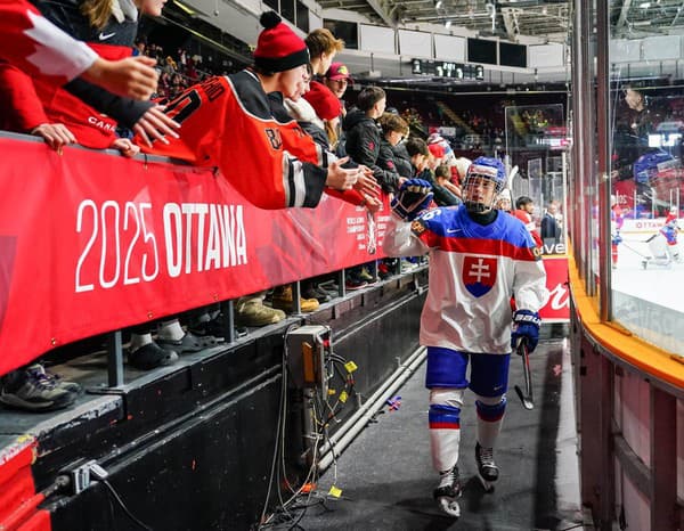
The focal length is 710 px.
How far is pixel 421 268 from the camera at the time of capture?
823cm

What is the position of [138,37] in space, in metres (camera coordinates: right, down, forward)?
(-1.66, -1.87, 5.83)

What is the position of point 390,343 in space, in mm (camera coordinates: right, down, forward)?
(418, 674, 6148)

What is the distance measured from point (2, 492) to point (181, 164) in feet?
4.24

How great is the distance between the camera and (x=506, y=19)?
19.3m

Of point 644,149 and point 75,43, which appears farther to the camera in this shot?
point 644,149

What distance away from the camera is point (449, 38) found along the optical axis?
61.5ft

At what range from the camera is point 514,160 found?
13.0m

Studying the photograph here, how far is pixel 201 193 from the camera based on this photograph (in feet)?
8.56

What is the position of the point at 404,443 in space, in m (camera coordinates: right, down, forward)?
(0.39, 1.12, 4.49)

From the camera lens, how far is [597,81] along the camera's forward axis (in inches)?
121

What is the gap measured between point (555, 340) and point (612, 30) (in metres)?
6.26

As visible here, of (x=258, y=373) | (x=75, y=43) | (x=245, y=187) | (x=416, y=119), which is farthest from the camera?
(x=416, y=119)

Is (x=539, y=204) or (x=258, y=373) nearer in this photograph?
(x=258, y=373)

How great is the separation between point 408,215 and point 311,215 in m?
0.57

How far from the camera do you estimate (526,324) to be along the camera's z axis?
3.66 metres

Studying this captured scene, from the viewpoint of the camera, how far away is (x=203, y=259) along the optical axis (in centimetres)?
260

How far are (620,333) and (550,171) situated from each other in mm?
9167

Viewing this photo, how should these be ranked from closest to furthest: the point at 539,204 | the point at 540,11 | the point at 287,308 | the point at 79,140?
the point at 79,140, the point at 287,308, the point at 539,204, the point at 540,11

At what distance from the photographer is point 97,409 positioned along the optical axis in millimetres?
2023

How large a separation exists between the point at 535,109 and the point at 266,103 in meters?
9.68

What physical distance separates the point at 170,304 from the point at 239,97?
0.81 metres

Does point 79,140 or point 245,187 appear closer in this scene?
point 79,140
